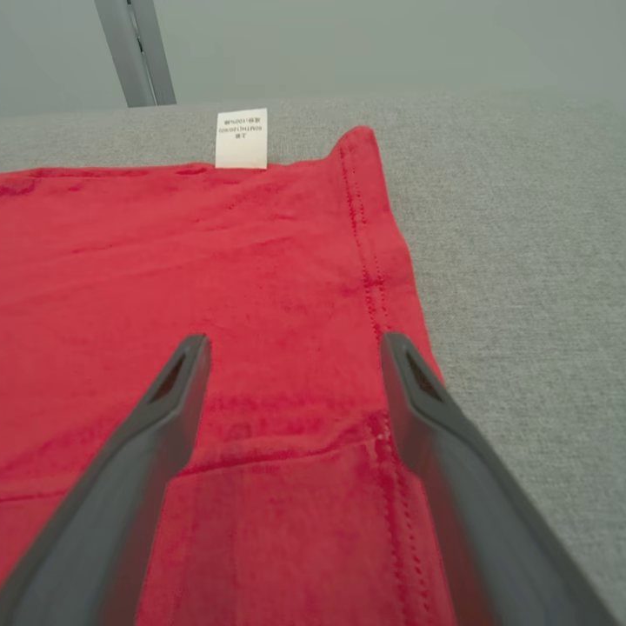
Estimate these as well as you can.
Prompt: Suppose the red fabric located at (114, 253) gets flicked horizontally so it leaves the picture as soon as possible. Does it go right or left?
Response: left

Prompt: Is it true that the red fabric located at (114, 253) is anywhere but the right half of the image?
Response: yes

